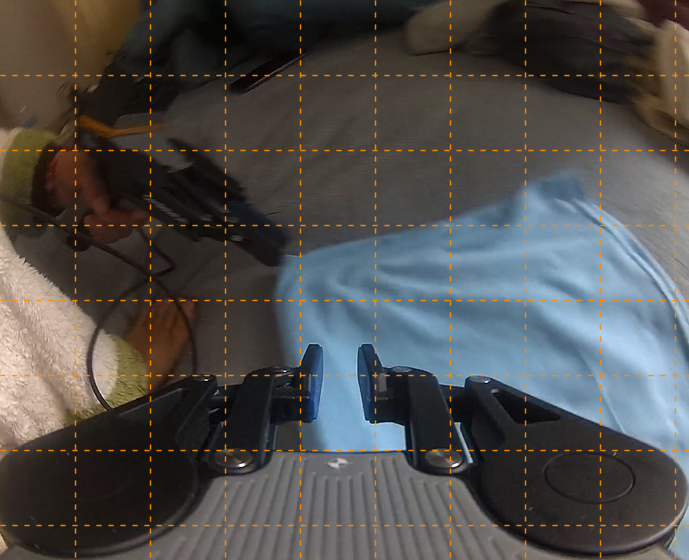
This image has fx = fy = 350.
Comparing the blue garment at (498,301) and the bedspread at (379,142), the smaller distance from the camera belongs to the blue garment.
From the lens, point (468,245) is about 0.254 m away.
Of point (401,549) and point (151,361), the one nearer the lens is point (401,549).
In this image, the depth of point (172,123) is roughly 0.535 m.
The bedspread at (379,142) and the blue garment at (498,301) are 0.213 m apart.
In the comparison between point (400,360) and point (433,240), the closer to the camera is point (400,360).
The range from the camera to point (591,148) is 0.288 m.
